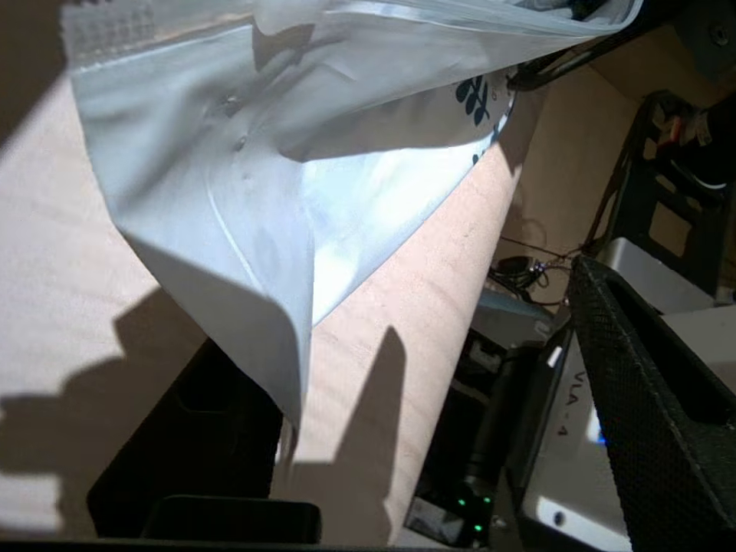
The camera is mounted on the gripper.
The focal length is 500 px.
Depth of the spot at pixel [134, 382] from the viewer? 0.19 meters
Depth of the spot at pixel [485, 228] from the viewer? 0.26 meters
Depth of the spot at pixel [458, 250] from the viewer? 0.25 meters
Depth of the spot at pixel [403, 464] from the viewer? 0.22 meters
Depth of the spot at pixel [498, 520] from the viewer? 0.43 meters
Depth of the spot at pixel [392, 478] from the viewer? 0.22 meters
